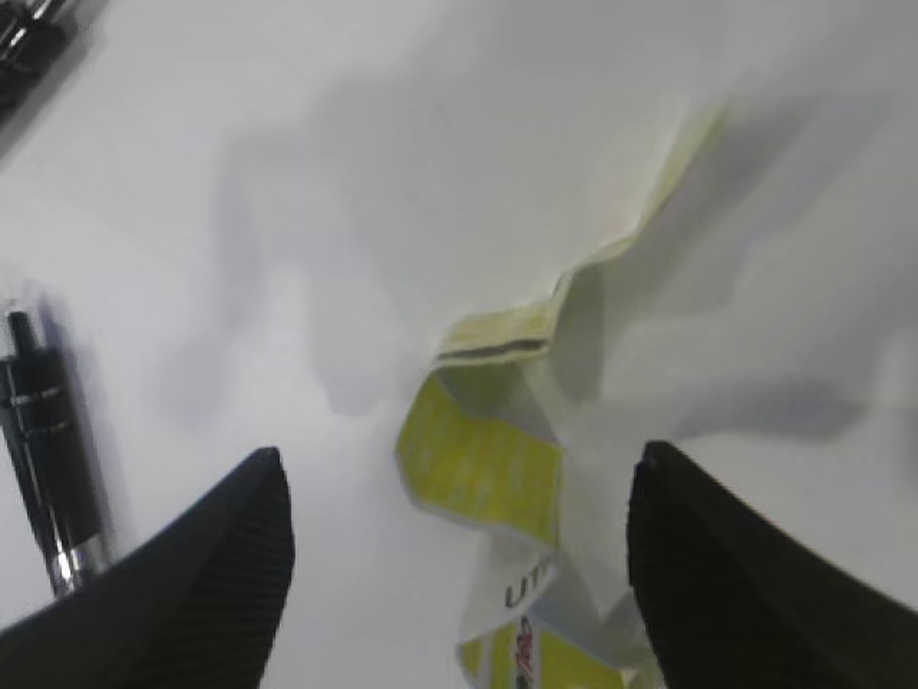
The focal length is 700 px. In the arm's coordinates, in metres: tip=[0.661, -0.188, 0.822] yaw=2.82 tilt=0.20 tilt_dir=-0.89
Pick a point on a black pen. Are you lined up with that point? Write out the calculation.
Black pen: pixel (36, 402)
Going straight down, the gripper lands at: (454, 464)
Error right in the image ≈ -0.090 m
Error up in the image ≈ -0.002 m
Image right, in the arm's axes = (cos(yaw), sin(yaw)) = (cos(2.82), sin(2.82)) = (-0.949, 0.316)
Image up, in the arm's axes = (-sin(yaw), cos(yaw)) = (-0.316, -0.949)
Move = error right × image right + error up × image up = -0.090 × (-0.949, 0.316) + (-0.002) × (-0.316, -0.949) = (0.086, -0.027) m
Target = tip + move = (0.661, -0.188) + (0.086, -0.027) = (0.747, -0.215) m
Distance to move = √(0.086² + (-0.027)²) = 0.090 m
Lined up (within 0.02 m)? 0.090 ≥ 0.02, so no
